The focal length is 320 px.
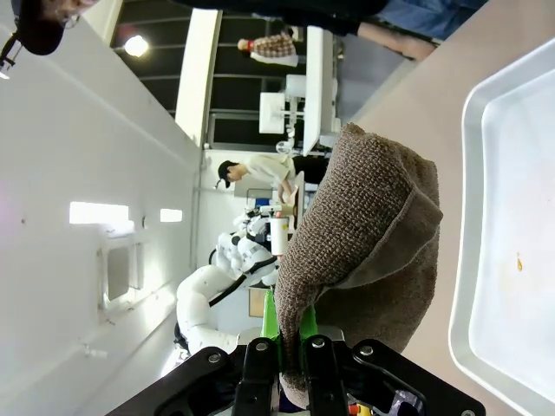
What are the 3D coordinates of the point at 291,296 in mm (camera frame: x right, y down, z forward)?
(8, 30, 119)

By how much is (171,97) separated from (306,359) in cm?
585.7

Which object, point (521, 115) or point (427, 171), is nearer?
point (427, 171)

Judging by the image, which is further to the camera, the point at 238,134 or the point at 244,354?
the point at 238,134

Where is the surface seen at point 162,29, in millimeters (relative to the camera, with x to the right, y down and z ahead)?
(-2068, -3600, 5070)

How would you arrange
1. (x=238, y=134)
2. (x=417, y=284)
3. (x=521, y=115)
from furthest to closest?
1. (x=238, y=134)
2. (x=521, y=115)
3. (x=417, y=284)

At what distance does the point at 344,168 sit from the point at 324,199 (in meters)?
0.01

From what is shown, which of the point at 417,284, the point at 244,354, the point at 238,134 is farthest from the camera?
the point at 238,134

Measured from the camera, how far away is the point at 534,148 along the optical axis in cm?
26.6

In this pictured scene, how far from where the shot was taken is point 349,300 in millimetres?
149

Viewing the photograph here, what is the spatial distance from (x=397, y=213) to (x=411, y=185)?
1.3 cm

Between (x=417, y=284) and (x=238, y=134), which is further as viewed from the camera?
(x=238, y=134)

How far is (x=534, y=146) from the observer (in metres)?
0.27

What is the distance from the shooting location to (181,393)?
0.271 feet

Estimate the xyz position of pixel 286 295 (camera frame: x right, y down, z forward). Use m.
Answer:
(0.006, 0.030, 0.120)

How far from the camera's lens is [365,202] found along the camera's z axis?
0.366 feet

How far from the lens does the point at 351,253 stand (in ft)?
0.37

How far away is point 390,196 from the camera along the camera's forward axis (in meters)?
0.11

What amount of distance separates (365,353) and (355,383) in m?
0.01

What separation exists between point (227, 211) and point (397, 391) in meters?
5.37

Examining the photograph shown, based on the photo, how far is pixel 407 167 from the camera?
0.12 m

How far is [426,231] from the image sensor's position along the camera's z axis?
0.12 meters

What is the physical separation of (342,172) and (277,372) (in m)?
0.07
